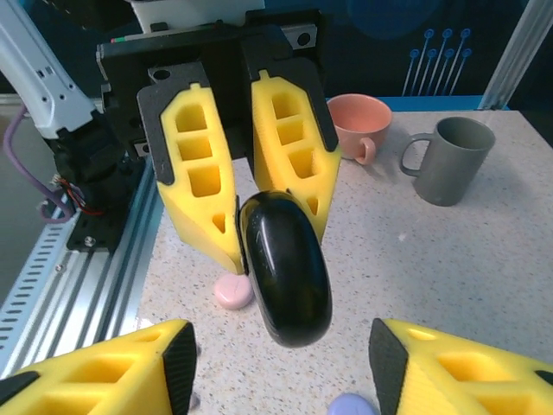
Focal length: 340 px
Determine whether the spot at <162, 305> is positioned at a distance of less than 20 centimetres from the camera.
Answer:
Nope
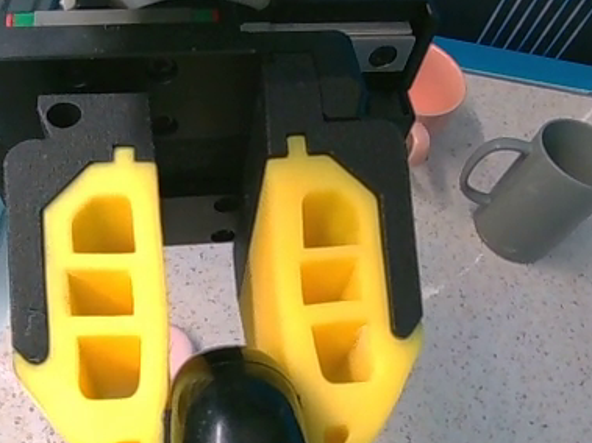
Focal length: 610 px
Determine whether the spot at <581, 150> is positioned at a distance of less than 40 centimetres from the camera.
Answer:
Nope
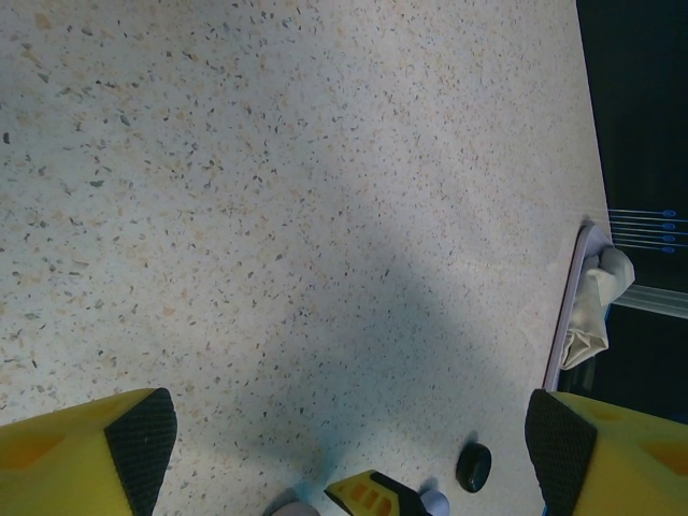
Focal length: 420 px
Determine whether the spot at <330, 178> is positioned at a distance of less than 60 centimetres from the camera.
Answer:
Yep
